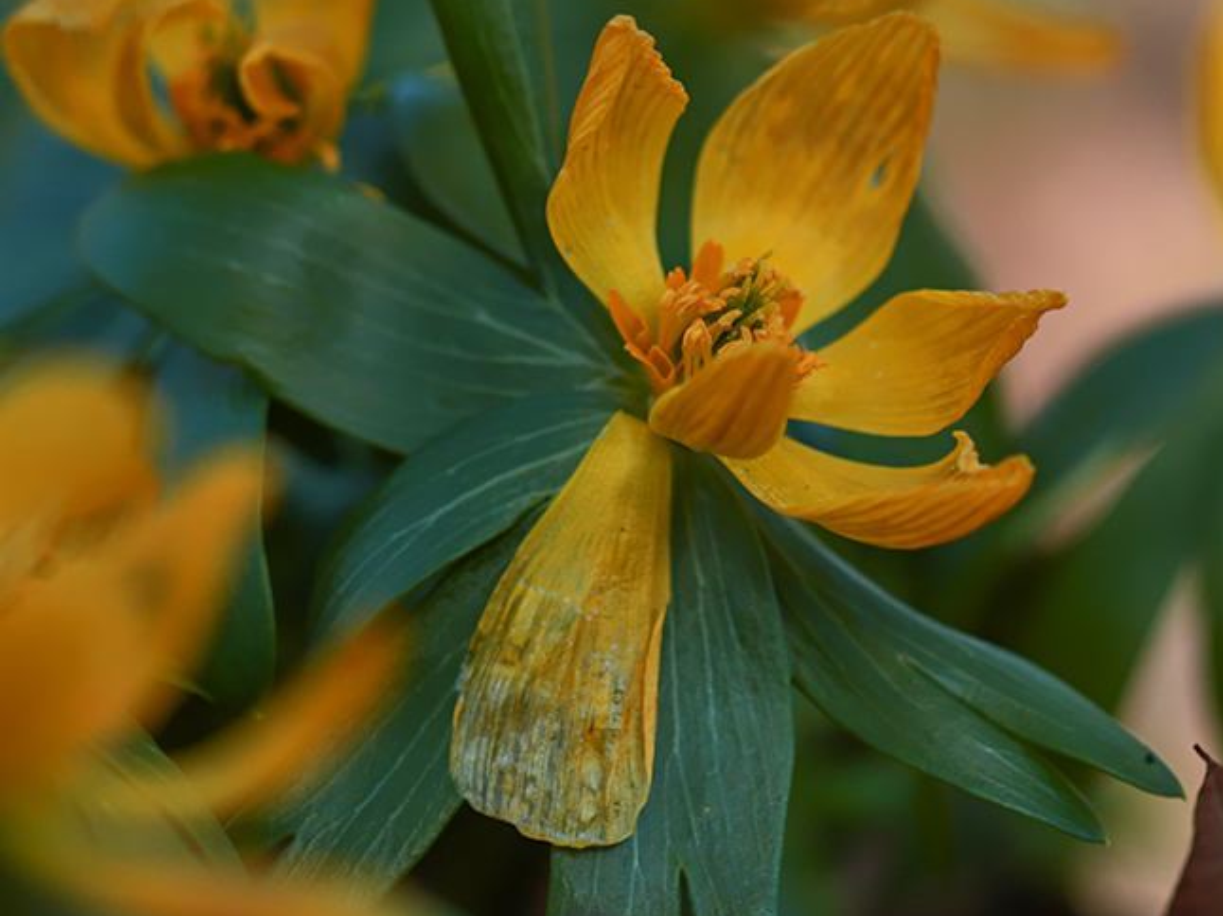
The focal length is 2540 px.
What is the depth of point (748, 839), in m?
0.103
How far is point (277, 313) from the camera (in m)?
0.107
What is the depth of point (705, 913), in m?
0.101
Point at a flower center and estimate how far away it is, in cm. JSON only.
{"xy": [710, 315], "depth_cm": 11.3}
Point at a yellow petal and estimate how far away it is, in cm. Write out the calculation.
Position in the image: (570, 657)
Endpoints: (534, 837), (627, 415)
Size in the image = sqrt((627 - 534)^2 + (837 - 415)^2) = 432 px
True size: about 1.8 cm
Depth = focal length * true size / size in the image = 2540 * 1.8 / 432 = 10.6 cm
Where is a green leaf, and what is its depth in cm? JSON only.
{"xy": [695, 803], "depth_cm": 10.3}
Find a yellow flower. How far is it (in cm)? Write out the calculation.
Position in the image: (724, 392)
Endpoints: (531, 831), (900, 14)
Size in the image = sqrt((900 - 531)^2 + (831 - 14)^2) = 896 px
True size: about 3.9 cm
Depth = focal length * true size / size in the image = 2540 * 3.9 / 896 = 11.1 cm
